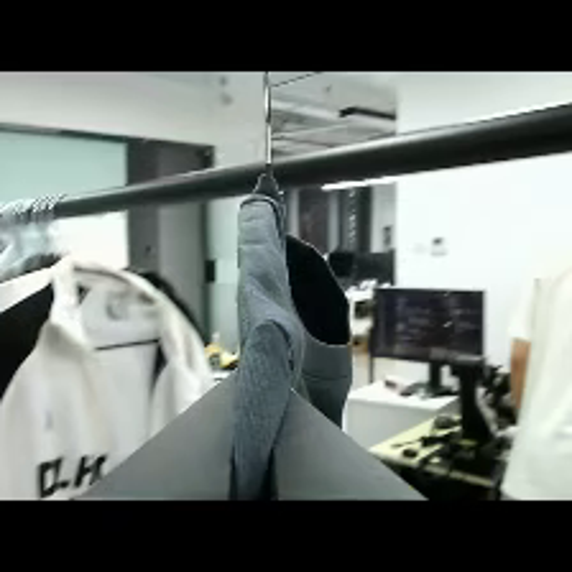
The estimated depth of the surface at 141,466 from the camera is 15.7 cm.
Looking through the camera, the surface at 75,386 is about 68.3 cm away.
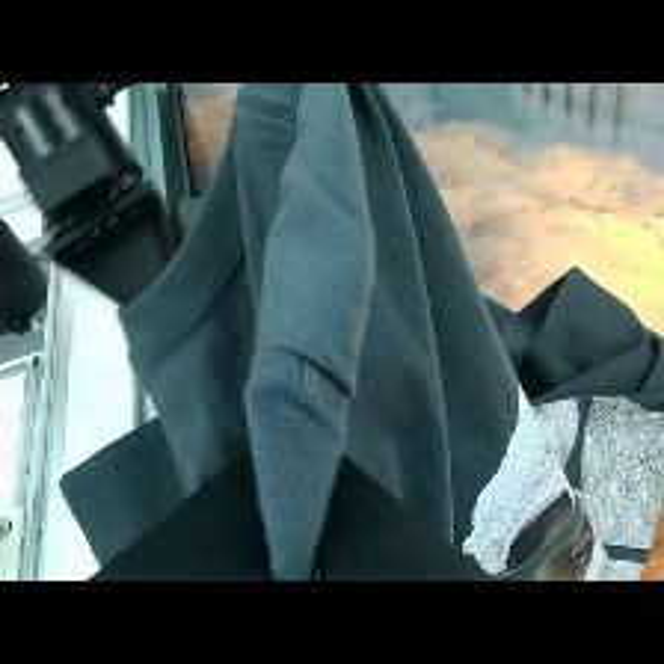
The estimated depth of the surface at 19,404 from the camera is 61.5 cm.
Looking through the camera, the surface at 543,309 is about 46.9 cm away.
